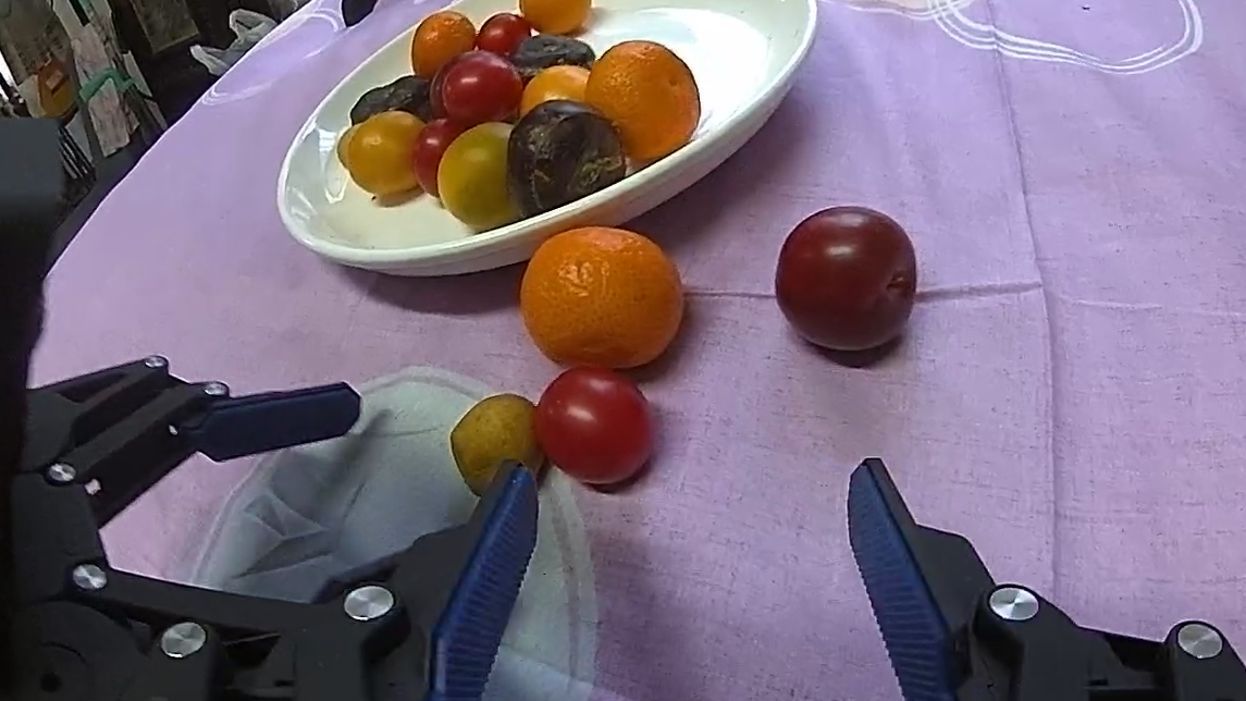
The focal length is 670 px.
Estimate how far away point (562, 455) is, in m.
0.164
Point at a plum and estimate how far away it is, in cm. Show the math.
Pixel: (847, 278)
Endpoints: (846, 207), (846, 353)
Apparent size = 353 - 207 = 146 px
Real size ≈ 3.8 cm
Distance = focal length · real size / apparent size = 670 · 3.8 / 146 = 17.4 cm
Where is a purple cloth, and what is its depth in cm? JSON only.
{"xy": [1126, 216], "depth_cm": 18.9}
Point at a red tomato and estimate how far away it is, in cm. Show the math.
Pixel: (594, 428)
Endpoints: (534, 428), (654, 428)
Apparent size = 654 - 534 = 120 px
Real size ≈ 3.1 cm
Distance = focal length · real size / apparent size = 670 · 3.1 / 120 = 17.3 cm
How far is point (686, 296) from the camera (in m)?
0.212
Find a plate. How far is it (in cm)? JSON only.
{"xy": [747, 20], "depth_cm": 29.9}
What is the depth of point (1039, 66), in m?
0.248
